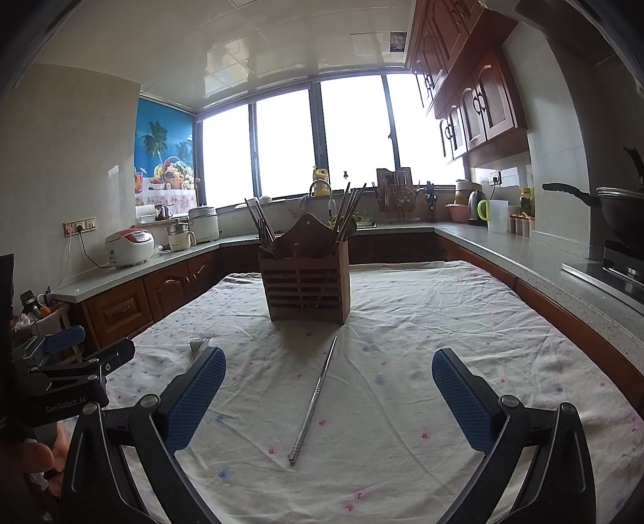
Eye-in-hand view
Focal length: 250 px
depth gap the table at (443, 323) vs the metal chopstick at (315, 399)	5.0 inches.
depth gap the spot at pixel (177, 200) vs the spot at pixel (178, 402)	76.1 inches.
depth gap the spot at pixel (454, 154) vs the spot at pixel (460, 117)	11.2 inches.
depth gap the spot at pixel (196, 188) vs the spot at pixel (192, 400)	86.9 inches.
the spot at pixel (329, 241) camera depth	17.5 inches.
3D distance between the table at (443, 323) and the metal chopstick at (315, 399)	9.7 inches.
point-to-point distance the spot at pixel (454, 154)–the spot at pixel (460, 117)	12.7 inches.
